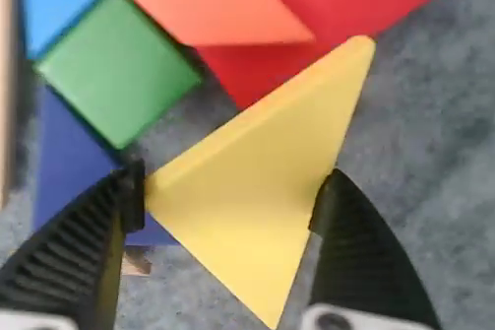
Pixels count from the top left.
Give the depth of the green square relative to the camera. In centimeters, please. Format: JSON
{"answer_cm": 13}
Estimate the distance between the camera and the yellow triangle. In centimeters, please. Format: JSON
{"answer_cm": 12}
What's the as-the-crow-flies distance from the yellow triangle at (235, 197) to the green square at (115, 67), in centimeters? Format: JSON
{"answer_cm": 5}
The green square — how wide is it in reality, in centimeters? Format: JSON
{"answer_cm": 3}
